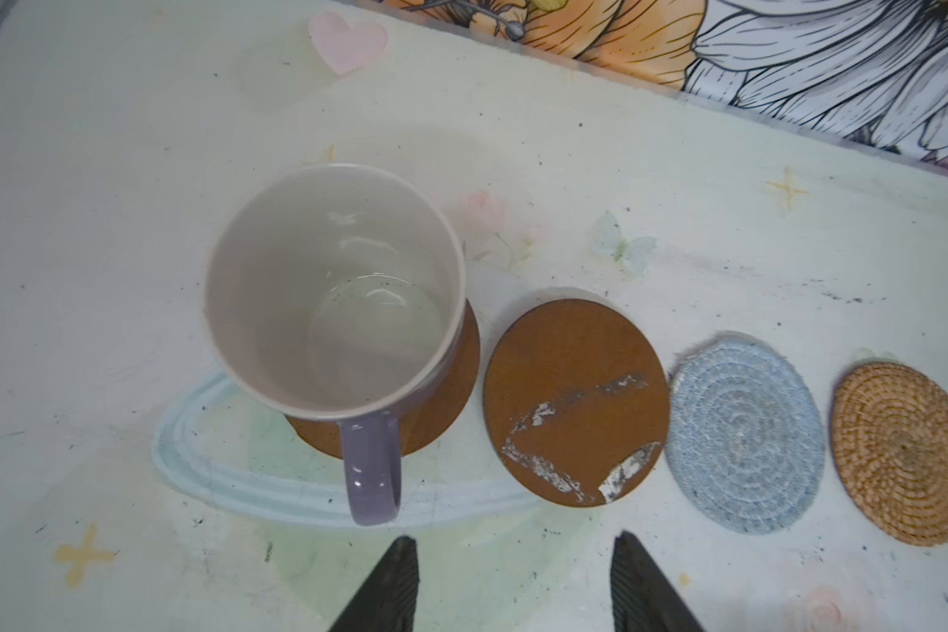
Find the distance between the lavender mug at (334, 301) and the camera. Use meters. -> 0.219 m.
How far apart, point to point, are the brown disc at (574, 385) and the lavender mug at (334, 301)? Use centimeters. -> 13.7 cm.
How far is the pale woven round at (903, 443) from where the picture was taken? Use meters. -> 0.266 m.
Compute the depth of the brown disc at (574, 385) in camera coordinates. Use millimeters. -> 234 mm.
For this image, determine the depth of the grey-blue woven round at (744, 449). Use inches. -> 9.7 in.
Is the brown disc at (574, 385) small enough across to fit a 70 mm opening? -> Nope.
